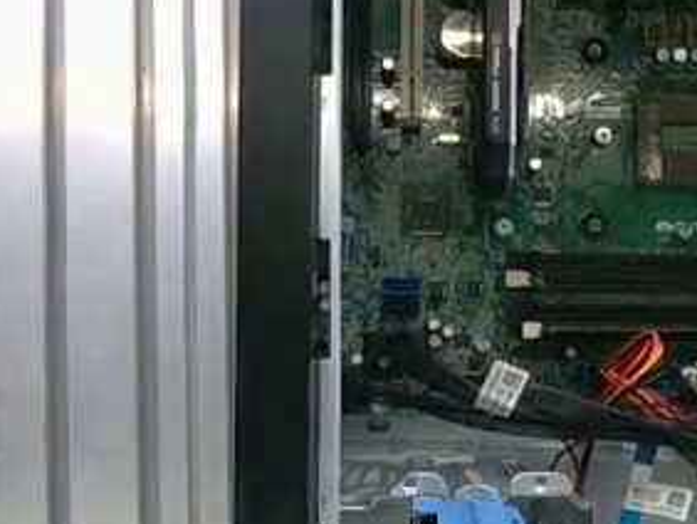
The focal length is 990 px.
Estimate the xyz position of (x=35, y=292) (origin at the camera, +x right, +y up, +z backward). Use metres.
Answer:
(-0.136, -0.014, -0.439)

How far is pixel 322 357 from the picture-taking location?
261 millimetres

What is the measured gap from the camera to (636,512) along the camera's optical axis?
1.184 feet

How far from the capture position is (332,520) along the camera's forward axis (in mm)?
256

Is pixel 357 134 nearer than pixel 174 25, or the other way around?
pixel 357 134

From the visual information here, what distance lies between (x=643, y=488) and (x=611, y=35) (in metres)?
0.191

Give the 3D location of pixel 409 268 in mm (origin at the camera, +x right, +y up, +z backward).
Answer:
(26, -3, -413)

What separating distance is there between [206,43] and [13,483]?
211 mm

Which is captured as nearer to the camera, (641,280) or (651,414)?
(651,414)

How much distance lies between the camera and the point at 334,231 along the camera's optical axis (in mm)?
265

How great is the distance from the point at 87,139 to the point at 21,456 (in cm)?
14.1

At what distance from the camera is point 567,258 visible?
1.324 ft

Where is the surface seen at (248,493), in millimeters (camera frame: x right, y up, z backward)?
(-26, -60, -252)

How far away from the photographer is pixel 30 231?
0.442 meters

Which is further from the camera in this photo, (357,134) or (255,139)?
(357,134)

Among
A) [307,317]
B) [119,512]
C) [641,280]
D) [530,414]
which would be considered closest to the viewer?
[307,317]

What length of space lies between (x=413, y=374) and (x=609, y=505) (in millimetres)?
103

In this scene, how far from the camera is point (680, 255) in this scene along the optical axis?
15.84 inches

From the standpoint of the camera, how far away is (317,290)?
10.32 inches

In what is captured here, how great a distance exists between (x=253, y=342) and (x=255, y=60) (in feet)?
0.241

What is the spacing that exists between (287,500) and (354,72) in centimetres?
21.9

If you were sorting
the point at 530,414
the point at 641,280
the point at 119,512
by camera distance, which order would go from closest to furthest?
the point at 530,414 < the point at 641,280 < the point at 119,512

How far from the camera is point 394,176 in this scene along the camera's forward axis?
41.8cm
